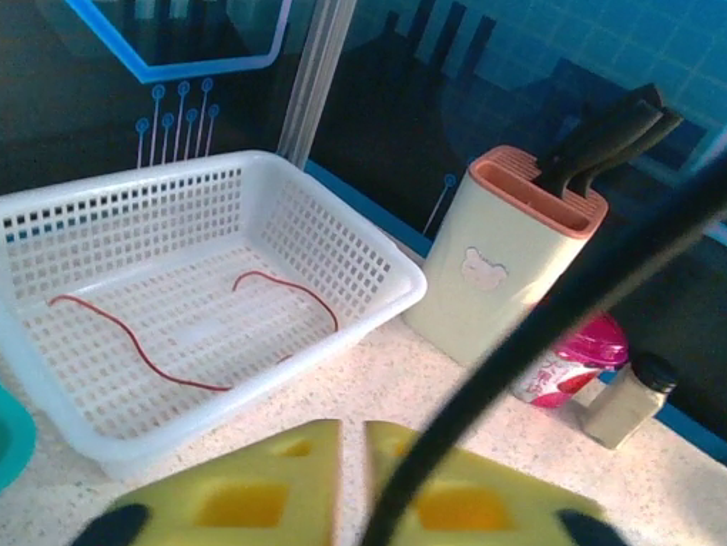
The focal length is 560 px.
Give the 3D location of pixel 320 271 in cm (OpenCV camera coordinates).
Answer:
(-4.8, -0.2, 61.4)

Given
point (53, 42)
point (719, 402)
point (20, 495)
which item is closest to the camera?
point (20, 495)

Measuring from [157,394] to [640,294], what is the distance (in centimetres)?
56.2

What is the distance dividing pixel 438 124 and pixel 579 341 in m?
0.353

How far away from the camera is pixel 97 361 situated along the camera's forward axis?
469 mm

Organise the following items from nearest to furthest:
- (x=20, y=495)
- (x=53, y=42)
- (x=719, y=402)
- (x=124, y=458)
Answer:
(x=124, y=458) < (x=20, y=495) < (x=53, y=42) < (x=719, y=402)

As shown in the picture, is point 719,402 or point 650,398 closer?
point 650,398

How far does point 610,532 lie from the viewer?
6.2cm

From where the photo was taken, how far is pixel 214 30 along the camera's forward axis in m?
0.630

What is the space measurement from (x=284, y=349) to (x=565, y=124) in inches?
16.60

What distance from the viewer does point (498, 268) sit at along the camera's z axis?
0.552m

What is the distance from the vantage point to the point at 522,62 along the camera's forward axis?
65.8 cm

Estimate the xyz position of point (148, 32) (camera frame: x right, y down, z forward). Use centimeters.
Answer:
(-22.5, -25.3, 56.1)

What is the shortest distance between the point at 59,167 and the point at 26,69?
0.117m

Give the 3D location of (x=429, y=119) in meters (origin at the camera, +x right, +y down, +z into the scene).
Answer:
(0.090, -0.211, 0.754)

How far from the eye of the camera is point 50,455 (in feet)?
1.328

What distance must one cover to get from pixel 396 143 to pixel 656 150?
33.3 cm

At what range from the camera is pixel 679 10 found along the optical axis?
556mm

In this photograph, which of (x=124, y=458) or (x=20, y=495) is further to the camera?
(x=20, y=495)

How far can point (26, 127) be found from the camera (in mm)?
512

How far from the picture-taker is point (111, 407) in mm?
443

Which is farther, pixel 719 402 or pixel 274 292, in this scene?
pixel 719 402

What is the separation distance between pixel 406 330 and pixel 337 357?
0.339ft
